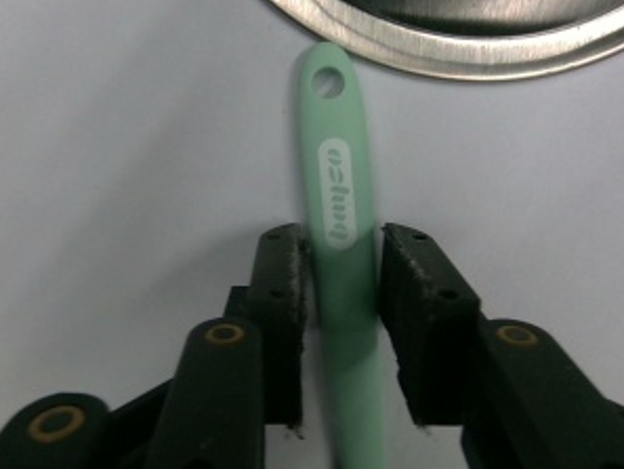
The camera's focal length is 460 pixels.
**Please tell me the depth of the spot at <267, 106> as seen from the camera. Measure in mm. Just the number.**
109

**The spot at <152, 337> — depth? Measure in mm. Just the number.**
115

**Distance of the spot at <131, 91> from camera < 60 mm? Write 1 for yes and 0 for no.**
0

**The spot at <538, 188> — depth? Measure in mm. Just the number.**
110

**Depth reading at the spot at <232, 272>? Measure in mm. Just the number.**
113

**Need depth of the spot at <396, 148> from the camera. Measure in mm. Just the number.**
109

